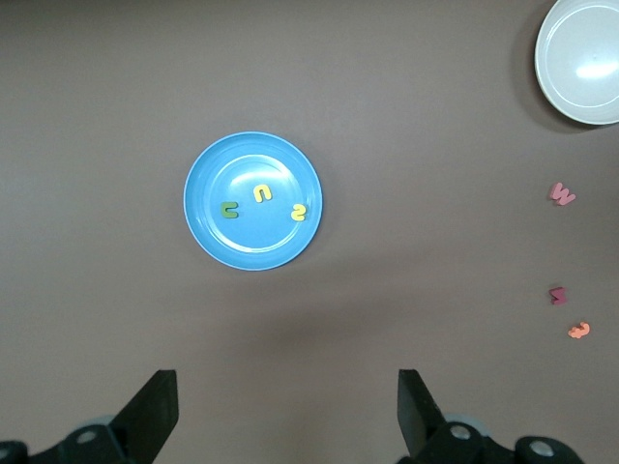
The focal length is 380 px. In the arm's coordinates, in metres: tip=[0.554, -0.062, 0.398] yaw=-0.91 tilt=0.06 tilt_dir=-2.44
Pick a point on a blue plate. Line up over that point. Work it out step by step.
Blue plate: pixel (252, 188)
Where the gripper would land: (305, 240)
Offset right in the picture ≈ -0.074 m
Offset up in the picture ≈ 0.077 m
Picture right, in the arm's axes = (cos(yaw), sin(yaw)) = (cos(-0.91), sin(-0.91)) = (0.614, -0.790)
Picture up, in the arm's axes = (-sin(yaw), cos(yaw)) = (0.790, 0.614)
Move = offset right * picture right + offset up * picture up = -0.074 * (0.614, -0.790) + 0.077 * (0.790, 0.614) = (0.015, 0.106) m
Goal = tip + move = (0.554, -0.062) + (0.015, 0.106) = (0.569, 0.044) m
Length of the move = sqrt(0.015^2 + 0.106^2) = 0.107 m
Lined up to begin with (within 0.02 m)? 0.107 >= 0.02, so no
